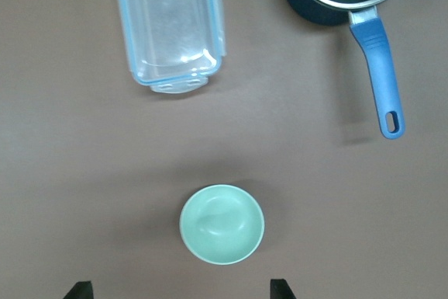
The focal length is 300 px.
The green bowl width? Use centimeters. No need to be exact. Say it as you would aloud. fourteen centimetres
